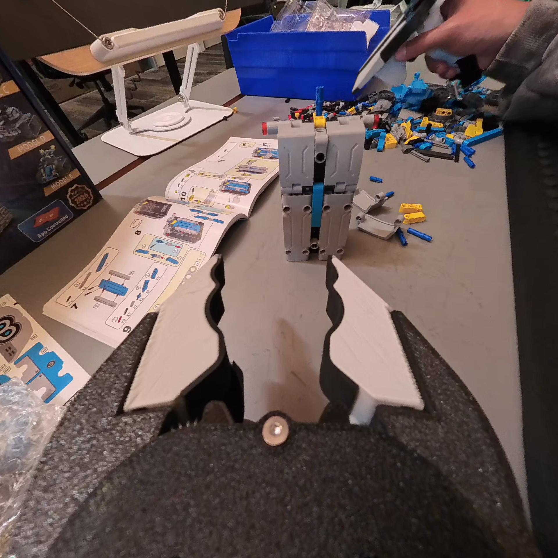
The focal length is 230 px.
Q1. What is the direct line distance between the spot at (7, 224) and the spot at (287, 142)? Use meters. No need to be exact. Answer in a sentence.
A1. distance from the spot at (7, 224) to the spot at (287, 142) is roughly 0.30 meters

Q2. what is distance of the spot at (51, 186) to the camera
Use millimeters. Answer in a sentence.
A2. Relative to the camera, the spot at (51, 186) sits at a depth of 267 millimeters.

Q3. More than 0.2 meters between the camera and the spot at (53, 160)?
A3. Yes.

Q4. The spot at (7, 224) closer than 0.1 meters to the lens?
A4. No.

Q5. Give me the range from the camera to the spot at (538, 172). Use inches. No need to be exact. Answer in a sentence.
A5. The spot at (538, 172) has a depth from the camera of 10 inches.

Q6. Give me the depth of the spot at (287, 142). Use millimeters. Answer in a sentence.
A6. From the lens, the spot at (287, 142) is about 152 millimeters away.

